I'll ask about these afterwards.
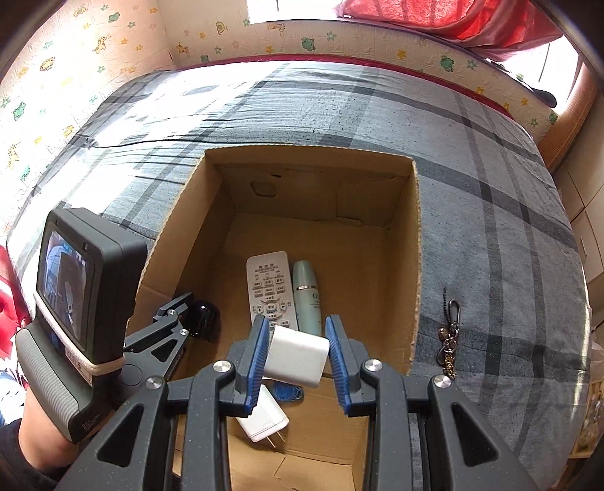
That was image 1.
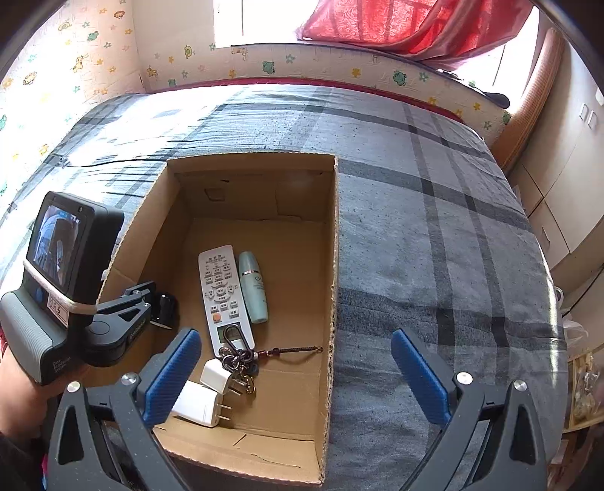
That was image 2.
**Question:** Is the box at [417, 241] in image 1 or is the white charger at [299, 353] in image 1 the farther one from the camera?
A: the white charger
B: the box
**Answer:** B

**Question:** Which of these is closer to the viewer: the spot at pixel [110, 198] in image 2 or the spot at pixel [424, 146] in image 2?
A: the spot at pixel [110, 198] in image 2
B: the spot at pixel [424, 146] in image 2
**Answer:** A

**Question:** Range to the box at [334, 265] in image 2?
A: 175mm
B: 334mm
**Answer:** A

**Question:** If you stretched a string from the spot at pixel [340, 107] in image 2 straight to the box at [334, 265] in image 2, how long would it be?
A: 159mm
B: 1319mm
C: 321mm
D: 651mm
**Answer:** D

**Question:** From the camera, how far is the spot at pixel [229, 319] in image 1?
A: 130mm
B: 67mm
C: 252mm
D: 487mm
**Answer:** C

